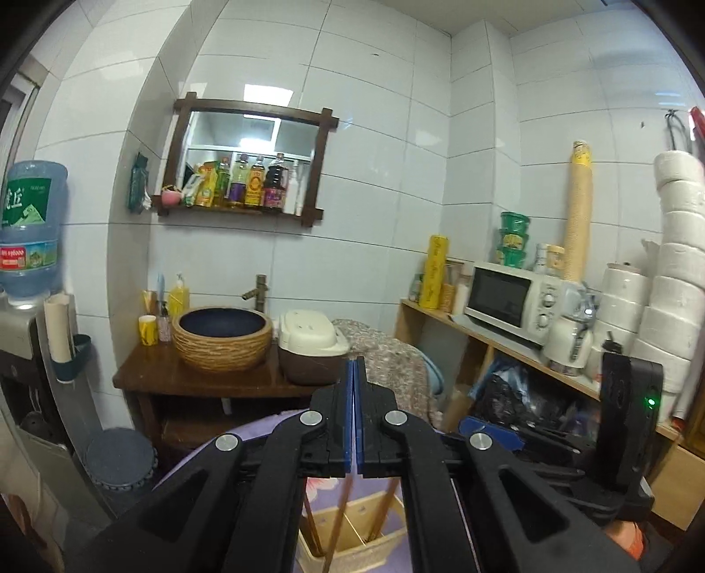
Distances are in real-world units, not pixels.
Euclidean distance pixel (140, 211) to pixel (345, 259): 93.4cm.
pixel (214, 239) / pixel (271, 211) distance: 28.8cm.
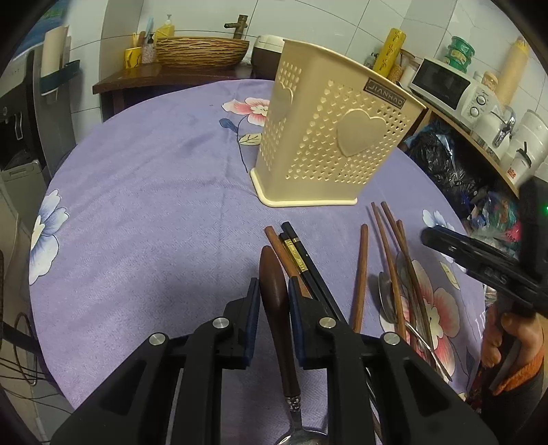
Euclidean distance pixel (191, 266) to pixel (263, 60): 71.7cm.
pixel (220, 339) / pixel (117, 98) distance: 85.9cm.
